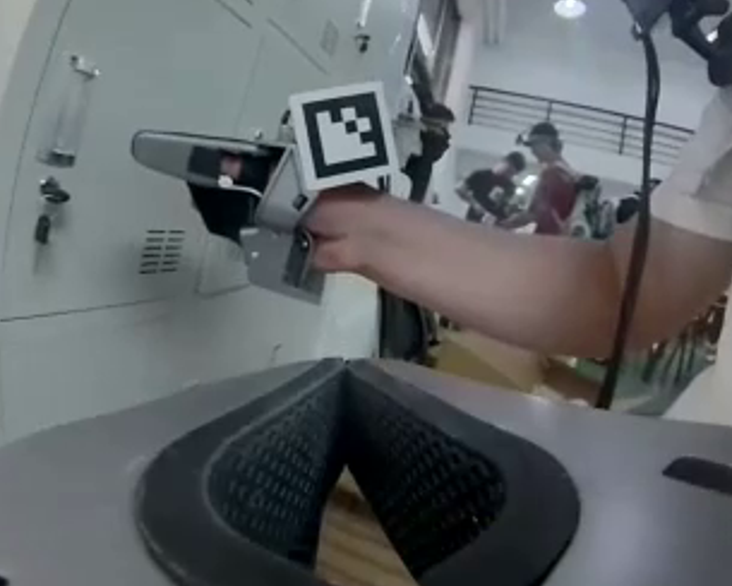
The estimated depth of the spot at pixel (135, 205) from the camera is 37.7 centimetres.
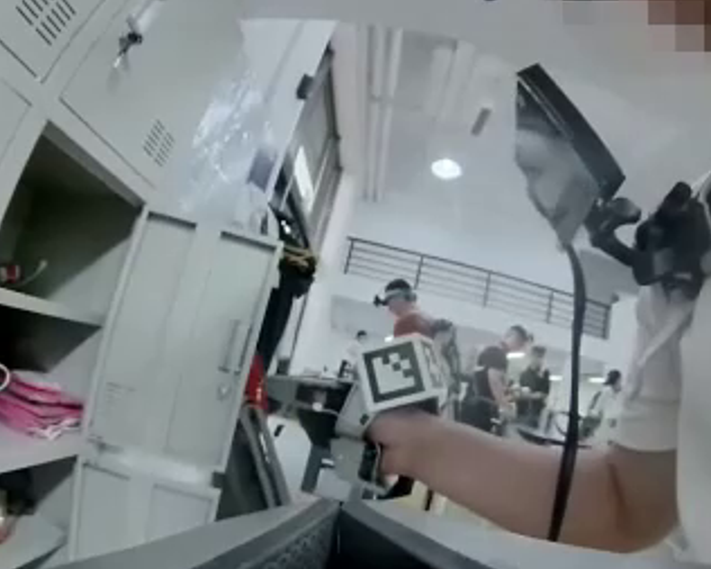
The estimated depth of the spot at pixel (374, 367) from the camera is 32.3 centimetres.
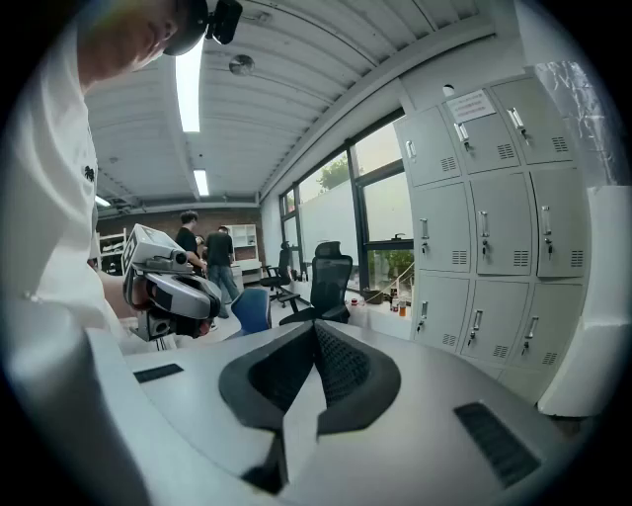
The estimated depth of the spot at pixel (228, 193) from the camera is 386.0 centimetres.
